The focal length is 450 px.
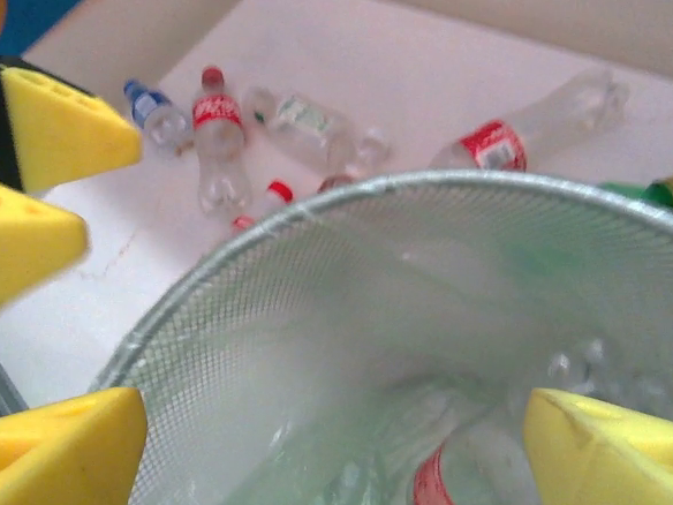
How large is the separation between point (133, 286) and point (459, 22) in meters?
0.536

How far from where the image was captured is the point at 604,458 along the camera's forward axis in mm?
69

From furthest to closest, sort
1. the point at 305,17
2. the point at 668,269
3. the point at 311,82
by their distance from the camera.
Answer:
the point at 305,17
the point at 311,82
the point at 668,269

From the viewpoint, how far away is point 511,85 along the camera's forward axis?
1.726 ft

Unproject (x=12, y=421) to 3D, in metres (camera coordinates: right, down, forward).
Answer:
(-0.054, 0.028, 0.074)

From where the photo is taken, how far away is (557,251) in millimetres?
178

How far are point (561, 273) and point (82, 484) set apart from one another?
6.95 inches

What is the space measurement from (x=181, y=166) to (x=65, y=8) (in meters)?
0.276

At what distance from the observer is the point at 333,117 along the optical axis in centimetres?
50.3

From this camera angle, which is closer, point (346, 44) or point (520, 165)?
point (520, 165)

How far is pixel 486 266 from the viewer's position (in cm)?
20.6

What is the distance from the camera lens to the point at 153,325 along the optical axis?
178 millimetres

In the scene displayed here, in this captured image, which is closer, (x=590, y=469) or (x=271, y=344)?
(x=590, y=469)

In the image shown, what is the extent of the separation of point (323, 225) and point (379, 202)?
0.025m

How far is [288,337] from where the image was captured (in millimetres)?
234

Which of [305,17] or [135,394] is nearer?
[135,394]

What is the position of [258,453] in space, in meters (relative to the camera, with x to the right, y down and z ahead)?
(-0.043, 0.111, 0.248)

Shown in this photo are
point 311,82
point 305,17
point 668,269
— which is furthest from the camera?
point 305,17

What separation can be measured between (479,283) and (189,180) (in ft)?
1.547

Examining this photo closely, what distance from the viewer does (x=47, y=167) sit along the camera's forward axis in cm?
21.4

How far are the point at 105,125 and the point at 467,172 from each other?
0.539ft

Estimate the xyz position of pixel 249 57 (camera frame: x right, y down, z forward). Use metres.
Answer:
(-0.131, -0.295, 0.676)

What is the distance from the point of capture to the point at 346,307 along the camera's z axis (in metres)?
0.239
